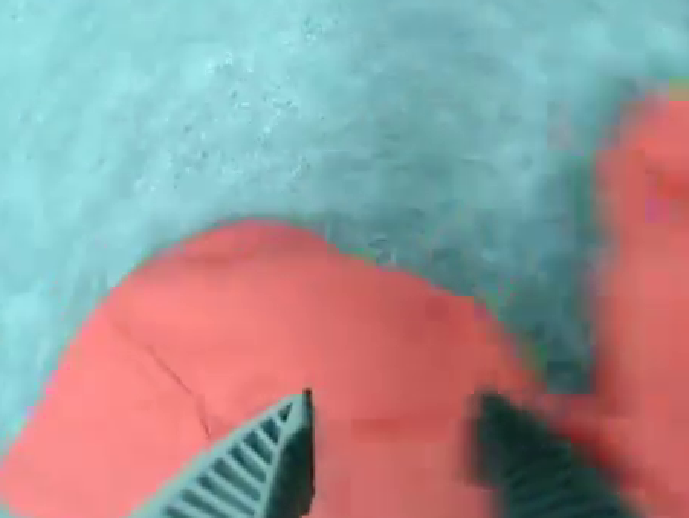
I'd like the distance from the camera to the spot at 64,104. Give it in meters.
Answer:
0.281 m
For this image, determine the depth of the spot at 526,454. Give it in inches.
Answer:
4.2 in
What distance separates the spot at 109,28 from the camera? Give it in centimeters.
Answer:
28.1 cm
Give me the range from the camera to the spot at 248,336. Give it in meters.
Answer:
0.236 m
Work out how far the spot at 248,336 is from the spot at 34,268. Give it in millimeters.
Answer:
101 mm
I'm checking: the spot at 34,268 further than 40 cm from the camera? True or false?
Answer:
False
